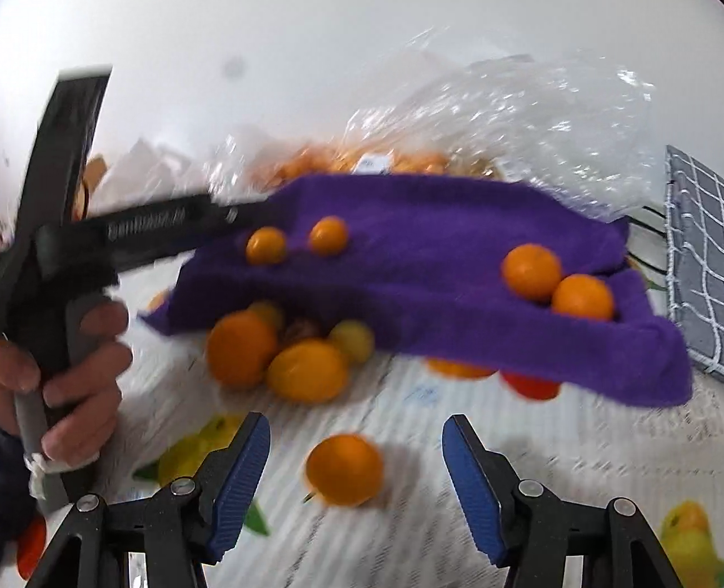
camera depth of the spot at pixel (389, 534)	11cm
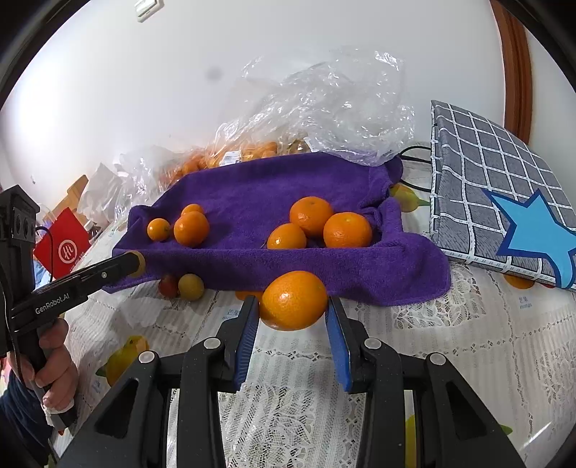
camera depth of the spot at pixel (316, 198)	20cm
